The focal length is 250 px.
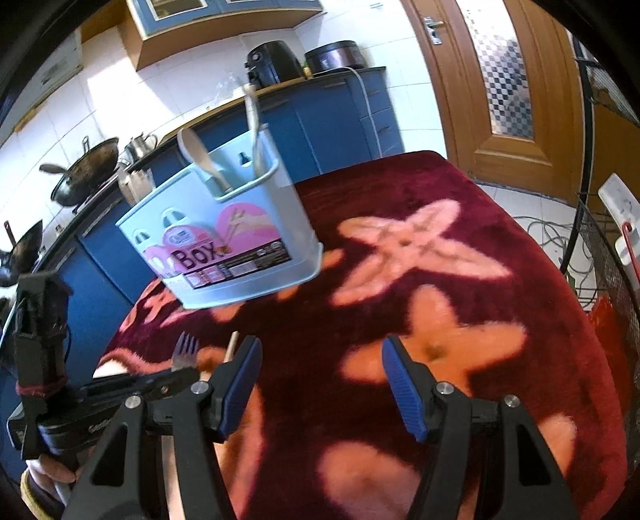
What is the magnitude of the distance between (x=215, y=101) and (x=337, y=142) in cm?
59.2

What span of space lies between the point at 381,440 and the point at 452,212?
0.22 m

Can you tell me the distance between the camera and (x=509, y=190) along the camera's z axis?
105.2 cm

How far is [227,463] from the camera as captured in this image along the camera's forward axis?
11.5 centimetres

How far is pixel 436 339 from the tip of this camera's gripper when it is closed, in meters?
0.07

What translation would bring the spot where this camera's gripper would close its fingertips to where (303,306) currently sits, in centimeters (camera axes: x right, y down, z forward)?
(-1.5, -1.4, 7.0)

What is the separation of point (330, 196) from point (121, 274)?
0.62 m

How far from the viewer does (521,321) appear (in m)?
0.11

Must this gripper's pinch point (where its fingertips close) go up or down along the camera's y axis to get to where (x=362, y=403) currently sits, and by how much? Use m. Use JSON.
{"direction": "down", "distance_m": 0.033}

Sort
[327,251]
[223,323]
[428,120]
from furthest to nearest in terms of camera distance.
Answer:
[428,120], [327,251], [223,323]

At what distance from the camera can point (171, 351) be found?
215 mm

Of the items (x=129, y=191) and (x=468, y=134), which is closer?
(x=129, y=191)

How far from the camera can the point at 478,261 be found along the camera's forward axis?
0.16m

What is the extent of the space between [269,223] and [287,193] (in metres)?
0.03

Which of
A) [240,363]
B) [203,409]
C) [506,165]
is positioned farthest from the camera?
[506,165]

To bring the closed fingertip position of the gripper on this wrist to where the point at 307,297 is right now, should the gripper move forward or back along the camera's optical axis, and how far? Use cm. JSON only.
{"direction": "forward", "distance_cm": 7.8}

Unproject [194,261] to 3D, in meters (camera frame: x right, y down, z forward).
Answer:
(-0.123, -0.016, 0.216)

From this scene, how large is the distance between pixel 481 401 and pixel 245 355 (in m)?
0.10

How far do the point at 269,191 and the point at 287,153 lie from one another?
0.76 m

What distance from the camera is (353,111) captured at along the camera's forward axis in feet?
3.21

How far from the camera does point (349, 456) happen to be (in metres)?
0.10

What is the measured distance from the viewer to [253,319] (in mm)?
208

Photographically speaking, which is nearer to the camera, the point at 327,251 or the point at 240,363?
the point at 240,363

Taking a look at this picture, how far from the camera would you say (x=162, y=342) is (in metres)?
0.23

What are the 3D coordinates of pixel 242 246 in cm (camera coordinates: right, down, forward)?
(-6.7, -2.7, 20.4)

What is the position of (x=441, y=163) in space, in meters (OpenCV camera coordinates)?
(0.187, -0.178, 0.320)

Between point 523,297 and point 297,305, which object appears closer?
point 523,297
